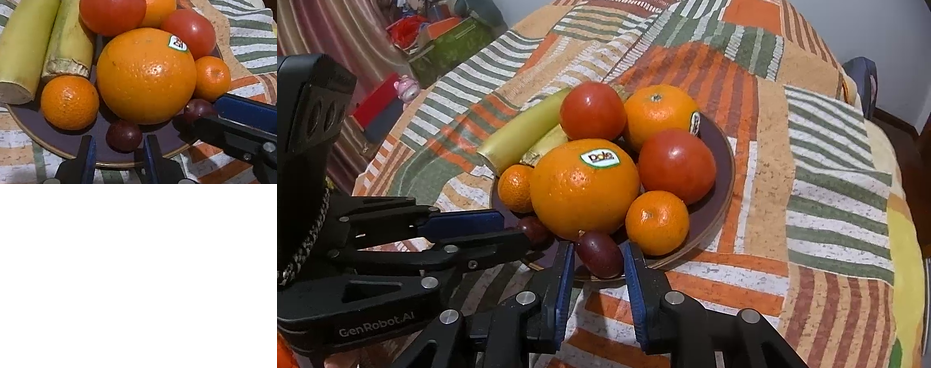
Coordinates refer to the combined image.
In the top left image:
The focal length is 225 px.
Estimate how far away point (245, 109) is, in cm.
13.1
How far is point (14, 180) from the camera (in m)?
0.121
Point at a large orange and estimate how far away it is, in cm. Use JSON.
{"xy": [146, 76], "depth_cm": 12.4}
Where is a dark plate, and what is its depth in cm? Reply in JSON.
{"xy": [34, 122], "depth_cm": 13.8}
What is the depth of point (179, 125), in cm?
15.8
